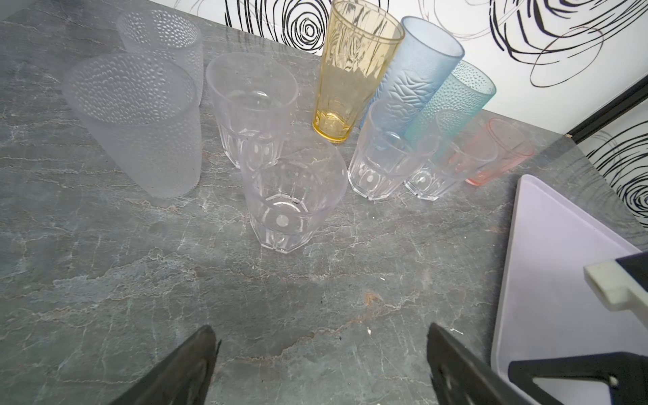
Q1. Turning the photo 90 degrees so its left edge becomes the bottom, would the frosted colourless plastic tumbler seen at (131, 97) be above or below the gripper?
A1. below

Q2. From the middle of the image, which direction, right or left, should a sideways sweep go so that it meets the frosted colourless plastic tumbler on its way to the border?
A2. left

